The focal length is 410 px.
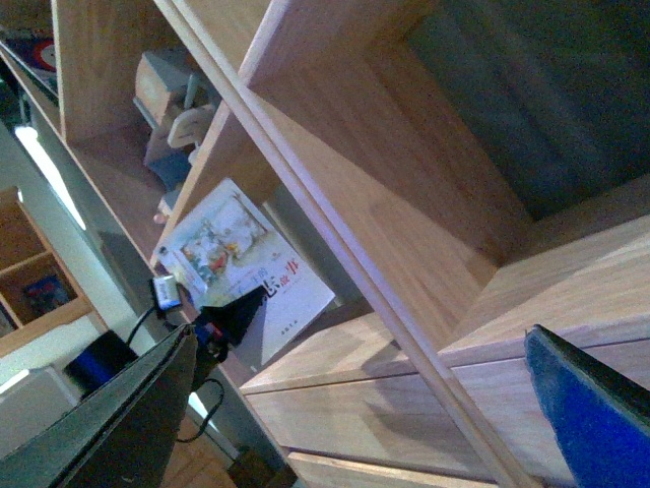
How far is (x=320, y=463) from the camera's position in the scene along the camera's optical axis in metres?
0.760

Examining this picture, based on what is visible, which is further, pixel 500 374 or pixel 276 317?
pixel 276 317

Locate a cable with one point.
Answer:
(140, 322)

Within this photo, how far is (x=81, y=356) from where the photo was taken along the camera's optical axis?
16.19 inches

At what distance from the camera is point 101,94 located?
0.734 m

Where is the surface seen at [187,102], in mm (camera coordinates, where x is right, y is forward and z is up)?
(-198, 577, 210)

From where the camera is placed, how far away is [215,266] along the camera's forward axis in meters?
0.505

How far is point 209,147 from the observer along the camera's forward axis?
47.0 centimetres

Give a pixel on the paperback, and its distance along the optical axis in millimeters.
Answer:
[245,268], 496 millimeters

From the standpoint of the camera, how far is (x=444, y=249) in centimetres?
44.7

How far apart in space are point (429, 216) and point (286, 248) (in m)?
0.170

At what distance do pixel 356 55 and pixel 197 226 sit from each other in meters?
0.285

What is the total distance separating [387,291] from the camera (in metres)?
0.389

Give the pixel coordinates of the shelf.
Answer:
(335,202)

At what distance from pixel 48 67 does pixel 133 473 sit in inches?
36.33

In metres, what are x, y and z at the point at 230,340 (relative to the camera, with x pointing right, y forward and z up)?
(-0.114, 0.484, -0.110)

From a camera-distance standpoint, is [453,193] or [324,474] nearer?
[453,193]

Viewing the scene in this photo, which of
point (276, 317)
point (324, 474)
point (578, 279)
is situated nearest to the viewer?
point (578, 279)

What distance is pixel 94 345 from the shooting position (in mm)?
421

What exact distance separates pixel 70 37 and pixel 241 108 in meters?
0.393
